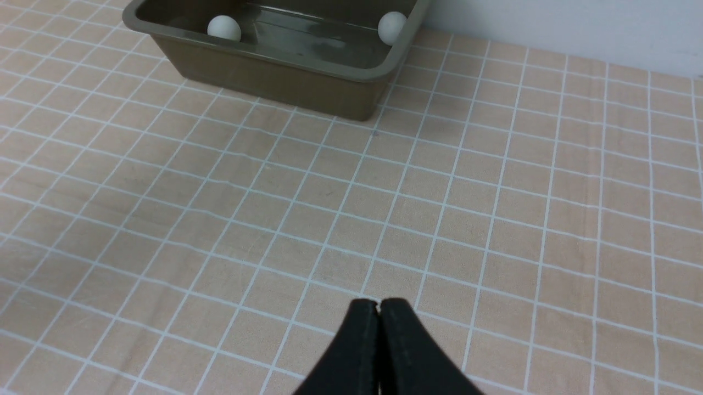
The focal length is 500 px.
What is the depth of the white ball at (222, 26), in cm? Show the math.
True span ≈ 3.8 cm
Opposite edges: (209, 23), (240, 30)
Span in the image = √((240 - 209)² + (30 - 23)²) = 32 px
Depth = focal length × true span / span in the image = 500 × 3.8 / 32 = 59.4 cm
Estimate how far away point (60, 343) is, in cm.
41.1
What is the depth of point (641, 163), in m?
0.52
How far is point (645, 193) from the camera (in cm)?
49.7
